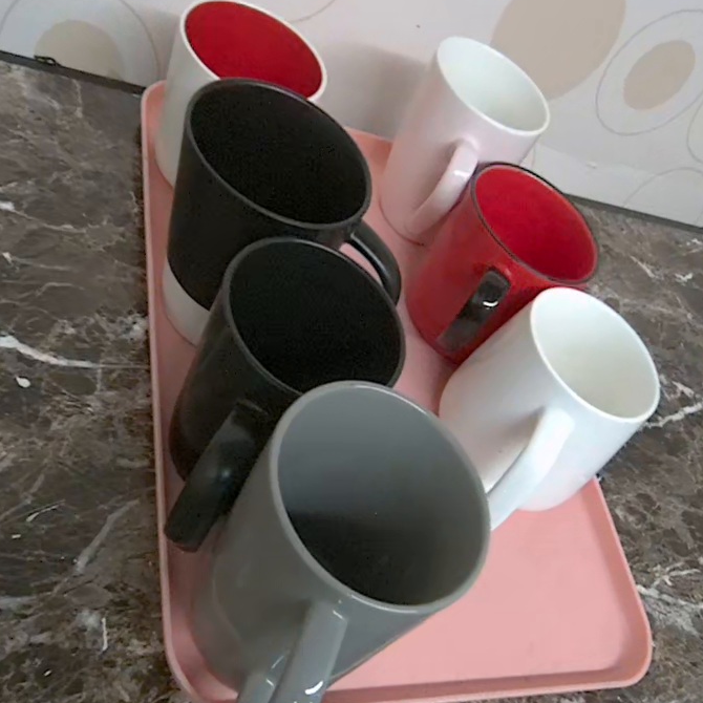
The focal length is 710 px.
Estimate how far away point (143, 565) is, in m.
0.308
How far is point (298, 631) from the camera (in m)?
0.224
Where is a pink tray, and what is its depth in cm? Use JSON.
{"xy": [548, 632], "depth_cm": 37.5}
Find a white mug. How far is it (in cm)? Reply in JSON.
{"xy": [548, 400], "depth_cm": 34.4}
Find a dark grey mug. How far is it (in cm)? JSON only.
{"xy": [310, 579], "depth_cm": 20.9}
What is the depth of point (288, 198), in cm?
36.4
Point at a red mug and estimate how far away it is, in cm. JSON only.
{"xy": [519, 216], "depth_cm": 43.6}
